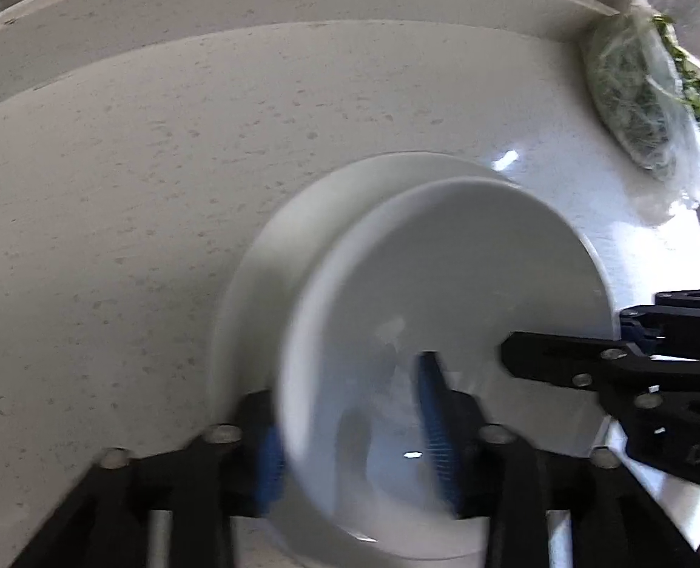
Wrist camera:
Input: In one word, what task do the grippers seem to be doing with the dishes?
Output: Stacking
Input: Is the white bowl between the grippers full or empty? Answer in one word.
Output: Empty
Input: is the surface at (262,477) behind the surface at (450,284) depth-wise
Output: nope
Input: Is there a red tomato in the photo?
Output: No, there is no red tomato in the photo.
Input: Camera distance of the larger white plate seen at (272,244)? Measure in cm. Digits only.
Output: 11.7
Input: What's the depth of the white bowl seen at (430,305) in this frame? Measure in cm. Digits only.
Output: 14.1
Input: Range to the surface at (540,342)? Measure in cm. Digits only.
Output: 13.5
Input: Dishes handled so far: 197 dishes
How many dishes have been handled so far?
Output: So far, 197 dishes have been handled.
